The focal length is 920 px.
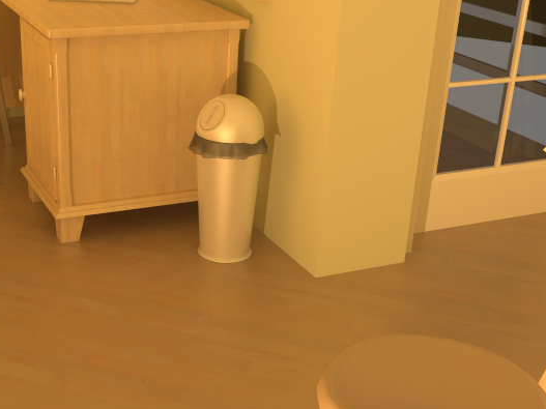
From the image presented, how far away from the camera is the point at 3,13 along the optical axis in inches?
157

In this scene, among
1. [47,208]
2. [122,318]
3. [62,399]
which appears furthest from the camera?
[47,208]

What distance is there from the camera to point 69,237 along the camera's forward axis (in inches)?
120

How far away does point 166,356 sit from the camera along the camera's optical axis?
2432mm

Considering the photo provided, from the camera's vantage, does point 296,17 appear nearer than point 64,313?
No

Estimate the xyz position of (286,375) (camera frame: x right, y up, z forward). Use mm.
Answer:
(35, -447, 2388)

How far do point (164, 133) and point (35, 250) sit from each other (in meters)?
0.58

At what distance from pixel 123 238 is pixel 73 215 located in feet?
0.66

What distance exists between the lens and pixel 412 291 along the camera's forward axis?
289cm

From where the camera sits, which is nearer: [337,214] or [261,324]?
[261,324]

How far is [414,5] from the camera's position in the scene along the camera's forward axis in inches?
108

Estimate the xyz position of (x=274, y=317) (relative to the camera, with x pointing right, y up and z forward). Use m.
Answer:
(0.00, -0.33, 2.67)

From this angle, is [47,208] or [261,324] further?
[47,208]

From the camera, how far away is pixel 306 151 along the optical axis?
114 inches

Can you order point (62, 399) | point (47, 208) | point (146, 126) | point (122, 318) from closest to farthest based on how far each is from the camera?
point (62, 399), point (122, 318), point (146, 126), point (47, 208)

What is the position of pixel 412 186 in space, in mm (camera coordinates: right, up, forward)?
(447, 55, 2984)

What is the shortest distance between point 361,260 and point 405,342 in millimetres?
1500

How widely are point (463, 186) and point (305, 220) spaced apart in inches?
28.0

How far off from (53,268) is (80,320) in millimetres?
352

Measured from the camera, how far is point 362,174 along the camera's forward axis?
113 inches

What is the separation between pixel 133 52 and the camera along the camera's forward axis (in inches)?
116

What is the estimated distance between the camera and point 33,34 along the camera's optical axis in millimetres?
2985

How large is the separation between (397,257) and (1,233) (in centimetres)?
134
